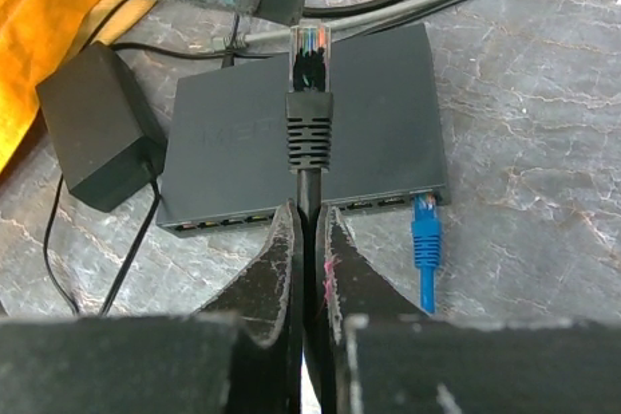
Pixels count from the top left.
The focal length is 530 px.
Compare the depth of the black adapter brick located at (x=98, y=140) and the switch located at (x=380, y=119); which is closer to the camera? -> The nearer one is the switch.
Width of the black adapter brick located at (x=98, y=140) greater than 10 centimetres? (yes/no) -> no
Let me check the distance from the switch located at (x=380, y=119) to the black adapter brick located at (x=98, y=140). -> About 172 millimetres.
